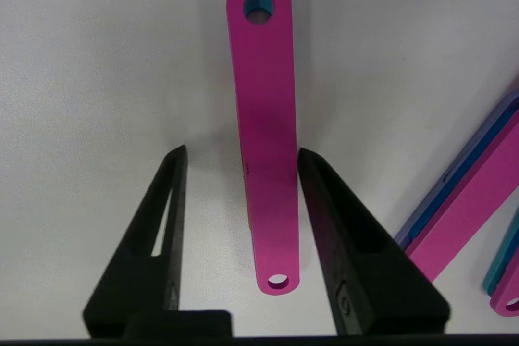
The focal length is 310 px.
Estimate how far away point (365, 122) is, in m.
0.119
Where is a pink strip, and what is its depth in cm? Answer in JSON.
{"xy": [261, 42], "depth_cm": 9.7}
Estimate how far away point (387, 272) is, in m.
0.071
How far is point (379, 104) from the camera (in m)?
0.116
